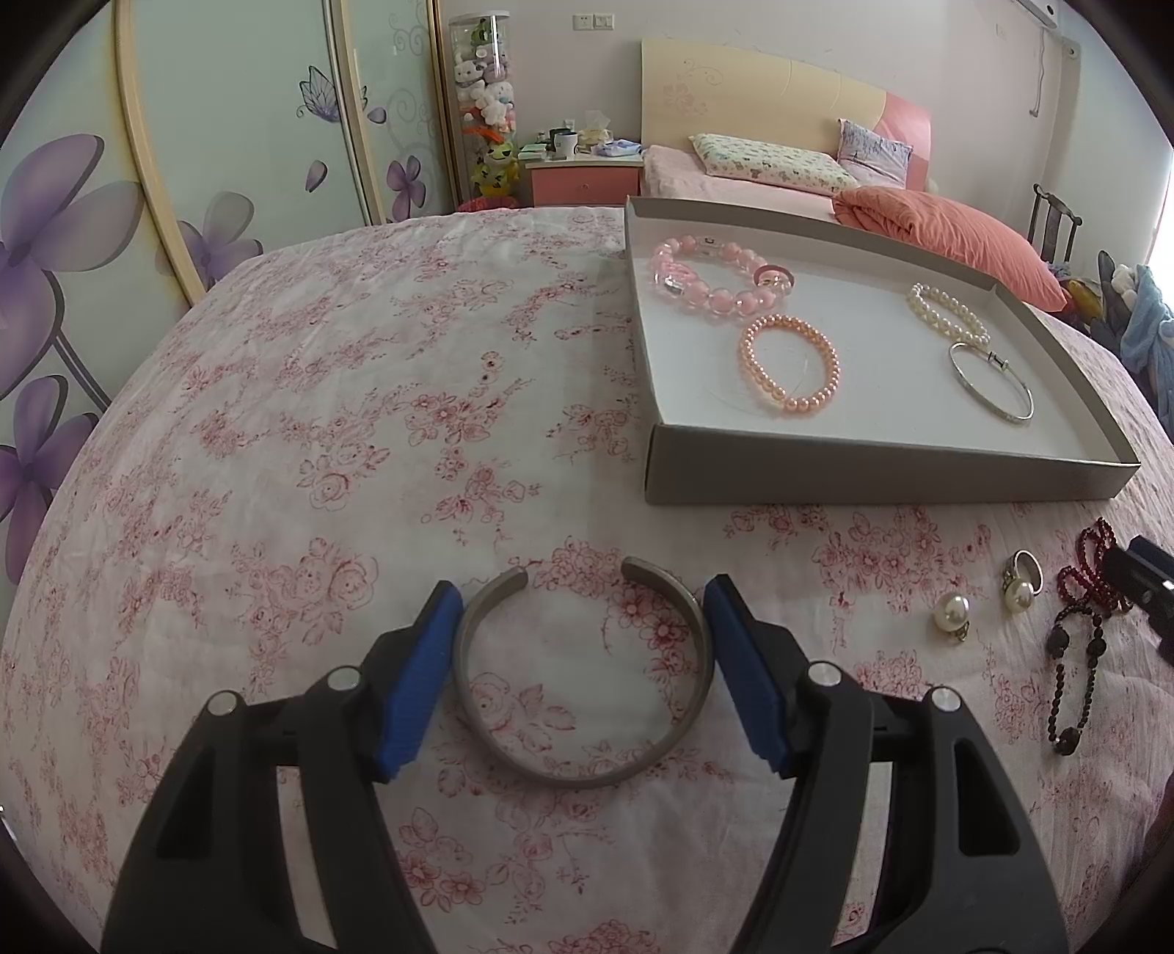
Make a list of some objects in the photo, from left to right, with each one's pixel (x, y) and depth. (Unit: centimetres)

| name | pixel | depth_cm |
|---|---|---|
| pink nightstand | [585, 179] | 152.0 |
| pink bead bracelet | [772, 282] | 21.2 |
| peach pearl bracelet | [813, 403] | 16.7 |
| gray shallow box | [899, 426] | 16.3 |
| pearl earring | [951, 613] | 10.5 |

